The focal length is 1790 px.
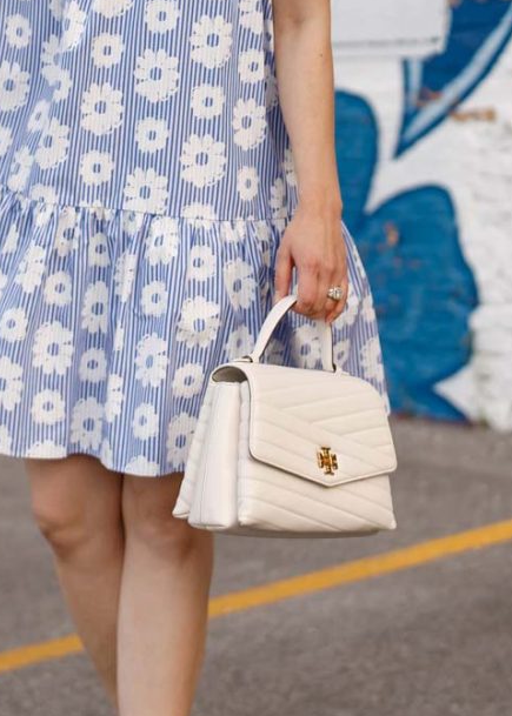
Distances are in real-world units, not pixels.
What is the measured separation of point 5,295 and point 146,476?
0.31m

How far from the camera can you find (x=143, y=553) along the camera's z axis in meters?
2.46

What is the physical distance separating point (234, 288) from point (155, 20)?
38 centimetres

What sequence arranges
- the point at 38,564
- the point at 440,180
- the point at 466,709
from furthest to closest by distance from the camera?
1. the point at 440,180
2. the point at 38,564
3. the point at 466,709

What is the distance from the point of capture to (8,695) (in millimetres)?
3490

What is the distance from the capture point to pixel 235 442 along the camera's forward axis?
215 centimetres

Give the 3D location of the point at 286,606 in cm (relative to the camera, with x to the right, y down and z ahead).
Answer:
(7, 55, 407)

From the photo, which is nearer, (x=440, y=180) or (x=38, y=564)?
(x=38, y=564)

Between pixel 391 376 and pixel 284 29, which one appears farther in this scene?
pixel 391 376

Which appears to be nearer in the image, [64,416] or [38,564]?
[64,416]

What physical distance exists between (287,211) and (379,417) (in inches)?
14.0

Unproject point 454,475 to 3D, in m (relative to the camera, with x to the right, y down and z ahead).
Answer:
(0.59, 0.34, 5.37)

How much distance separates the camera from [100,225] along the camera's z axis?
241 centimetres

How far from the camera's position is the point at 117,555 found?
2526mm

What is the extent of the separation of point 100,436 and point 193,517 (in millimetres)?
309

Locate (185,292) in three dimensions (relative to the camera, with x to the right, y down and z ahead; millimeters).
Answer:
(-92, -86, 2340)

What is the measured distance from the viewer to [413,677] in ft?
11.6

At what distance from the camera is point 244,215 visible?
2.42 meters

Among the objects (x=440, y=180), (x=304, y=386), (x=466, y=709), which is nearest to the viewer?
(x=304, y=386)

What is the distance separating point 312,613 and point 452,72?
247 centimetres

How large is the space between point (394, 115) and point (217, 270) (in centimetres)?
382

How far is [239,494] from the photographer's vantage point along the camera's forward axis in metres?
2.13

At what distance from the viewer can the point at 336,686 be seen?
3.51 meters
